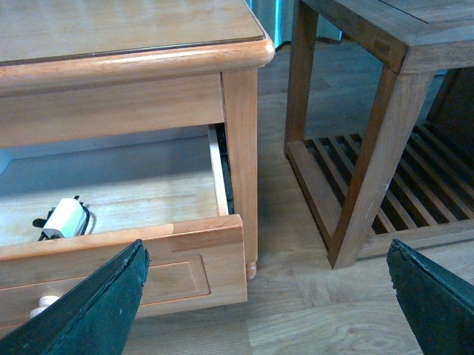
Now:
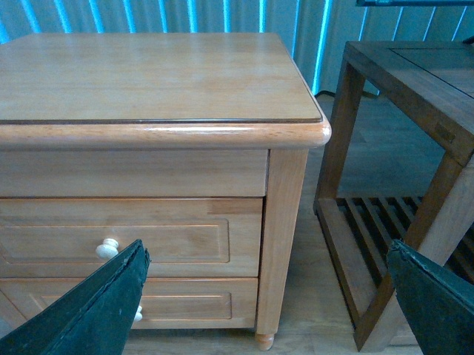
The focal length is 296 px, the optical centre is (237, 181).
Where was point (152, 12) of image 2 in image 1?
out of view
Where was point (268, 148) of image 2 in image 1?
[219, 71]
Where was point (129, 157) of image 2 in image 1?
[89, 94]
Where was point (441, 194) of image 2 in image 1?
[383, 104]
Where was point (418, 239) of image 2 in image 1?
[369, 151]
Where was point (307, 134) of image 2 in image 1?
[252, 52]
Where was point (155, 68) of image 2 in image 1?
[102, 12]
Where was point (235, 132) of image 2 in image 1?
[185, 57]
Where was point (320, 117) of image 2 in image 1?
[262, 34]
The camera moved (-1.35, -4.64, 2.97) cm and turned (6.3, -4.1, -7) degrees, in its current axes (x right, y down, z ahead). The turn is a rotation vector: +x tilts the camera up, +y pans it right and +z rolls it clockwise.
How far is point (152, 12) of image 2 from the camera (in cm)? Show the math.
In image 1: out of view, so can't triangulate
Depth ≈ 121.6 cm
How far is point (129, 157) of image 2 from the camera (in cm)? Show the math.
In image 1: (89, 94)
Lens distortion: small
Without the rotation = (89, 94) rotated by (-6.3, 4.1, 7) degrees = (127, 115)
Shift in y = 115 − 157 = -42 px
Pixels from centre = 115 − 181 = -66 px
Depth = (focal length × move down − pixels from centre × move ahead) ÷ shift = (296 × (-4.64) − (-66) × 2.97) ÷ (-42) = (-1373.44 − (-196.02)) ÷ (-42) = -1177.42 ÷ (-42) = 28.0 cm
